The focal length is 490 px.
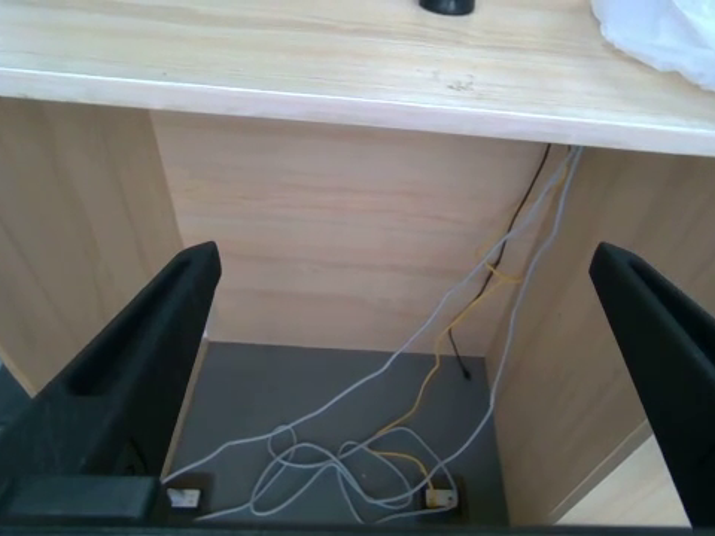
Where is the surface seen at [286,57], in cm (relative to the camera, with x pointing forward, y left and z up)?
(35.4, 4.9, 14.7)

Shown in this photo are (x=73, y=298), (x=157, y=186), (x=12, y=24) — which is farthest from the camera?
(x=157, y=186)

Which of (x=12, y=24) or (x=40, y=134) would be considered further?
(x=40, y=134)

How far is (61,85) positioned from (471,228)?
823 millimetres

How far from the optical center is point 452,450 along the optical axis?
115.9cm

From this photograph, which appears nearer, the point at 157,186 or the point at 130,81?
the point at 130,81

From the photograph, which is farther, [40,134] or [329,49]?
[40,134]

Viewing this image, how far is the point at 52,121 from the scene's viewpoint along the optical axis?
621mm

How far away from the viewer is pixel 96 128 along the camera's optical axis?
0.713m

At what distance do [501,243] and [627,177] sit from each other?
0.345 metres

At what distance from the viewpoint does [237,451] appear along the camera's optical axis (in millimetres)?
1140

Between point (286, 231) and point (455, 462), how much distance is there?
25.57 inches

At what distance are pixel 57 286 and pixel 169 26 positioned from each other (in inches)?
16.47

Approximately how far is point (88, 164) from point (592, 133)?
0.646 m

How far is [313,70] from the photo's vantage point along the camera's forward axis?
1.124 ft

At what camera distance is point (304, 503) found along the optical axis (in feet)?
3.530

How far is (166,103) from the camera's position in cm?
32.1

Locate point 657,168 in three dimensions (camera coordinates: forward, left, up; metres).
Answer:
(0.648, -0.397, 0.130)

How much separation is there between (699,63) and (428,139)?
0.555 m

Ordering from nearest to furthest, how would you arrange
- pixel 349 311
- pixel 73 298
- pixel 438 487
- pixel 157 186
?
pixel 73 298 → pixel 157 186 → pixel 438 487 → pixel 349 311

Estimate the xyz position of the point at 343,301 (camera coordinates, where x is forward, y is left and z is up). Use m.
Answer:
(1.195, 0.031, -0.082)

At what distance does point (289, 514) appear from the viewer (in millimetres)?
1064

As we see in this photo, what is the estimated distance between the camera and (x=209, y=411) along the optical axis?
47.32 inches
